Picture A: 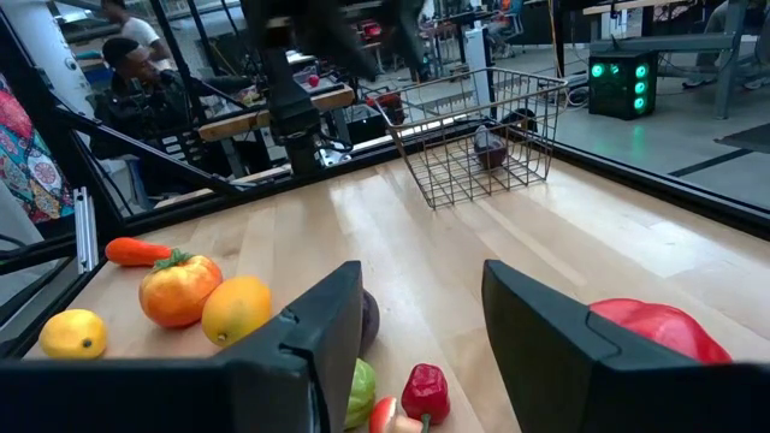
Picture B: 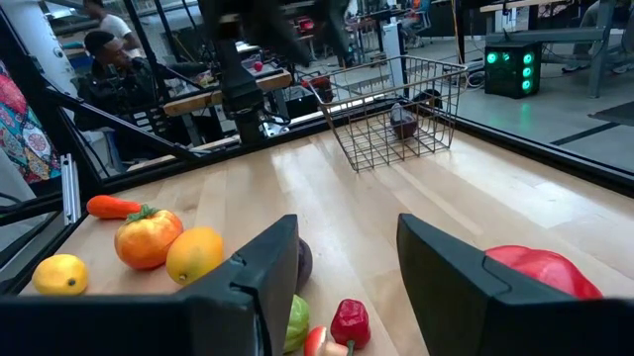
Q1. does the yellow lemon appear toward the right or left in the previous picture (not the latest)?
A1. Left.

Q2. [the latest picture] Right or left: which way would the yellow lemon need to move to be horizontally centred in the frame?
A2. Right.

